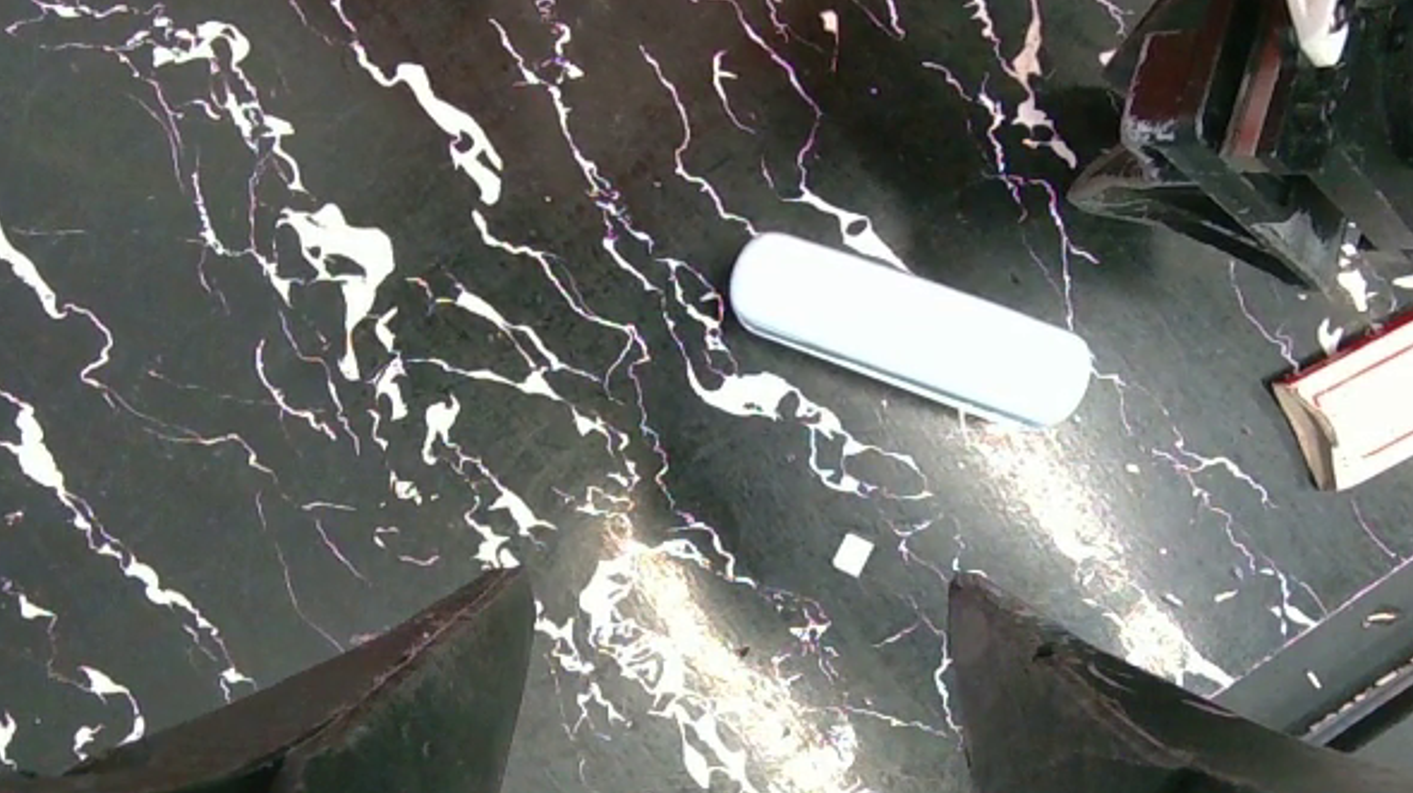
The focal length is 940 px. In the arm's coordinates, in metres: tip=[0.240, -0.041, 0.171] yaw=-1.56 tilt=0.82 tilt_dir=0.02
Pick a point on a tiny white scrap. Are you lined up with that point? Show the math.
Tiny white scrap: at (856, 554)
Going straight down, the gripper lands at: (742, 509)
Error right in the picture ~ 0.038 m
Error up in the picture ~ -0.014 m
Picture right, in the arm's axes = (cos(yaw), sin(yaw)) = (cos(-1.56), sin(-1.56)) = (0.011, -1.000)
Picture up, in the arm's axes = (-sin(yaw), cos(yaw)) = (1.000, 0.011)
Move = error right * picture right + error up * picture up = 0.038 * (0.011, -1.000) + (-0.014) * (1.000, 0.011) = (-0.014, -0.038) m
Target = tip + move = (0.240, -0.041) + (-0.014, -0.038) = (0.226, -0.079) m
Length of the move = sqrt((-0.014)**2 + (-0.038)**2) = 0.040 m
Lined up (within 0.02 m)? 0.040 >= 0.02, so no
